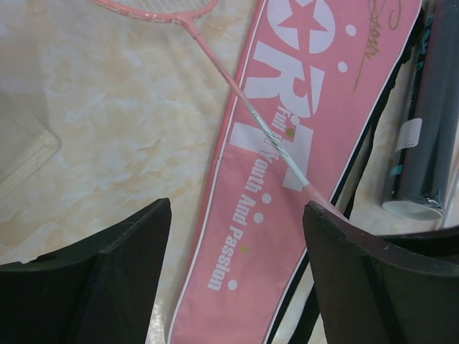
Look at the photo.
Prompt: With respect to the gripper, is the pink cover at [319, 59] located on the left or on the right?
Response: Right.

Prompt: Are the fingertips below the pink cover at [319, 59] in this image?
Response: Yes.

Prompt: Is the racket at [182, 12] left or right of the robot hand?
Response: Left.

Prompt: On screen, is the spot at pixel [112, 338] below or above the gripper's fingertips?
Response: Below.

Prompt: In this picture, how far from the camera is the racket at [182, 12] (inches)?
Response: 13.5 inches.

